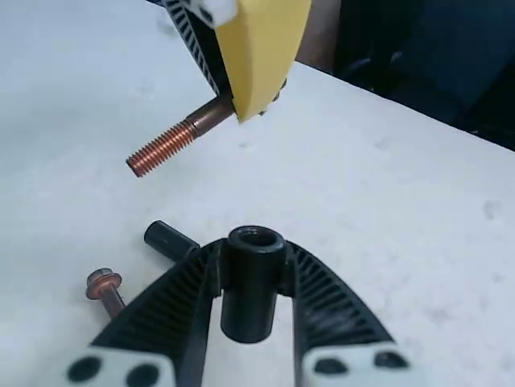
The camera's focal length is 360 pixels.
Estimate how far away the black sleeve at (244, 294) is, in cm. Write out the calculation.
True size ≈ 4.4 cm
Edges: (234, 340), (260, 226)
Apparent size = √((260 - 234)² + (340 - 226)²) = 117 px
Depth = focal length × true size / apparent size = 360 × 4.4 / 117 = 13.5 cm
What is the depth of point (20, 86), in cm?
35.8
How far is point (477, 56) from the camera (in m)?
0.562
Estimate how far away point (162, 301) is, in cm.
9.7
